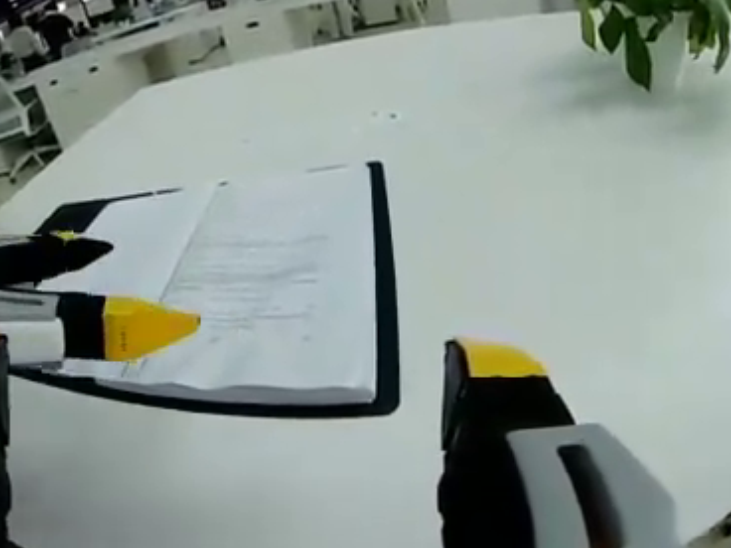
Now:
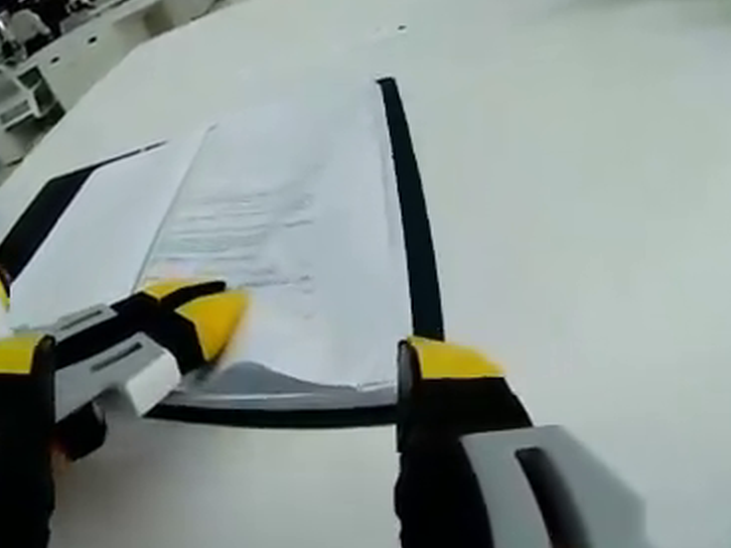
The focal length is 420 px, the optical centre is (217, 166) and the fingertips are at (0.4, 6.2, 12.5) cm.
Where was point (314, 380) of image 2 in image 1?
[308, 385]
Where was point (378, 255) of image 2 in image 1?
[357, 301]
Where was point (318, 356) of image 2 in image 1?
[311, 368]
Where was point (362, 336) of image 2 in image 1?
[348, 356]
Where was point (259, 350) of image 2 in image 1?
[263, 361]
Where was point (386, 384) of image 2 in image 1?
[364, 386]
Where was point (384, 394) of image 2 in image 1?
[359, 396]
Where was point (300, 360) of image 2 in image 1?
[297, 370]
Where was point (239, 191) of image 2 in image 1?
[246, 239]
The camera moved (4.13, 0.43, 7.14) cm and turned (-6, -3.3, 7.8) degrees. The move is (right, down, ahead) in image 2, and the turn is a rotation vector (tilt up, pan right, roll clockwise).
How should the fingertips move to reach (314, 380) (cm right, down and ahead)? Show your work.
In image 1: (308, 385)
Lens distortion: too large to triangulate
Depth ≈ 16.7 cm
Right of the camera ≈ 4.4 cm
Down from the camera ≈ 9.6 cm
Offset = (right, down, depth) − fingertips = (4.4, 9.6, 16.7) − (0.4, 6.2, 12.5) = (4.0, 3.4, 4.2) cm
Between the fingers? no
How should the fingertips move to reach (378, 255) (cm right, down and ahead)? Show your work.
In image 1: (357, 301)
Lens distortion: too large to triangulate
Depth ≈ 21.1 cm
Right of the camera ≈ 8.7 cm
Down from the camera ≈ 4.8 cm
Offset = (right, down, depth) − fingertips = (8.7, 4.8, 21.1) − (0.4, 6.2, 12.5) = (8.3, -1.4, 8.6) cm
Between the fingers? no
